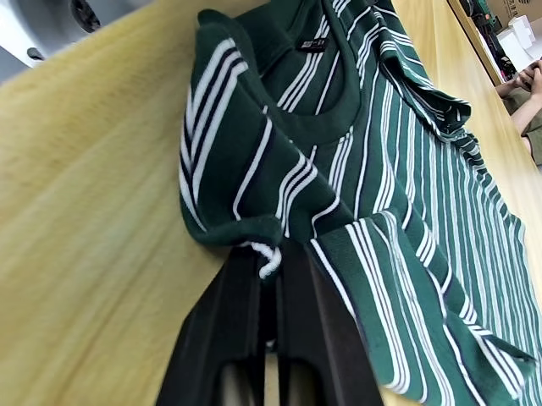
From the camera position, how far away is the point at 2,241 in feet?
0.210

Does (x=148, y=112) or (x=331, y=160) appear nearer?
(x=148, y=112)

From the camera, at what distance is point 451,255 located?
0.216 metres

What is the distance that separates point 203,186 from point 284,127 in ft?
0.189

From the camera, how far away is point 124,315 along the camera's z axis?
3.00 inches

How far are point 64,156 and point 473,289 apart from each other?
0.954 ft

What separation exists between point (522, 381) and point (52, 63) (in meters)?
0.307

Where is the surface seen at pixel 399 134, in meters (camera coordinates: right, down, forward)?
(0.109, -0.073, 0.220)

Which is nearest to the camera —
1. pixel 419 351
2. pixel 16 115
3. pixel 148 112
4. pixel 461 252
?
pixel 16 115

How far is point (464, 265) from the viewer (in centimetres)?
22.8

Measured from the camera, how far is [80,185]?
0.078 metres

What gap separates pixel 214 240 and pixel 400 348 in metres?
0.107

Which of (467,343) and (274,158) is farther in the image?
(467,343)

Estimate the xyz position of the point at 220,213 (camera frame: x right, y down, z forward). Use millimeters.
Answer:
(-19, -2, 95)

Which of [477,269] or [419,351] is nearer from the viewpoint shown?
[419,351]

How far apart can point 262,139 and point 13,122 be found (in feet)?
0.241

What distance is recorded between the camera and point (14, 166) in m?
0.070

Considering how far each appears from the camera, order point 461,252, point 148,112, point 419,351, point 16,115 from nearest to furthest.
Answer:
point 16,115
point 148,112
point 419,351
point 461,252

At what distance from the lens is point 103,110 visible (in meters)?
0.088

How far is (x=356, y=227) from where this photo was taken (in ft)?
0.393

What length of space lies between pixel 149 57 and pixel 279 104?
6.1 centimetres

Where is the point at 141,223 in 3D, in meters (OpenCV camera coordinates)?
(-0.043, 0.001, 0.085)

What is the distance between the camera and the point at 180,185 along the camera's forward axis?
0.093 m
